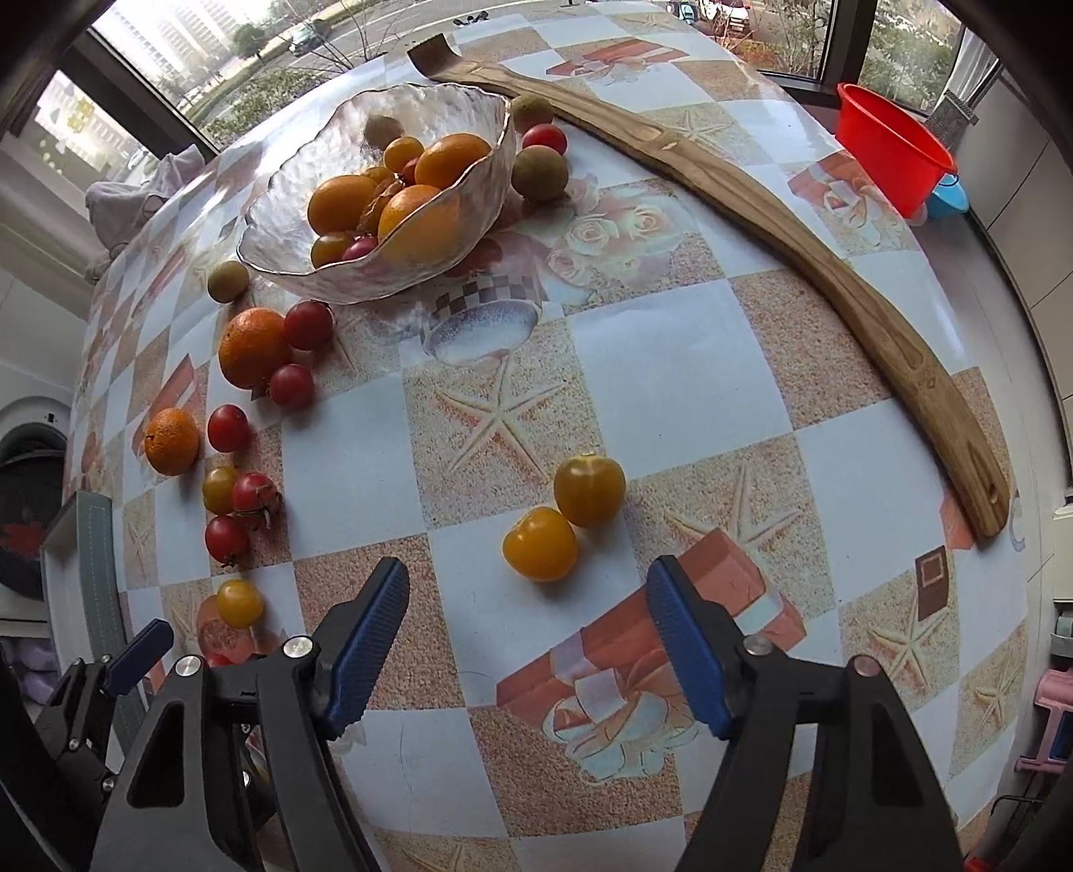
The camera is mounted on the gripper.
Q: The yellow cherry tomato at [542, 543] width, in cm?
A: 2.1 centimetres
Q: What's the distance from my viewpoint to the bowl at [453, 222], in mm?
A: I'd estimate 123 millimetres.
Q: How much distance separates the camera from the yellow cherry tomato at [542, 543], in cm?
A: Depth: 11.5 centimetres.
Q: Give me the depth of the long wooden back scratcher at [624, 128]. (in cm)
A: Depth: 14.9 centimetres.
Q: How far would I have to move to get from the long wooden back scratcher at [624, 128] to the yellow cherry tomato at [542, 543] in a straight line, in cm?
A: The distance is about 19.3 centimetres.
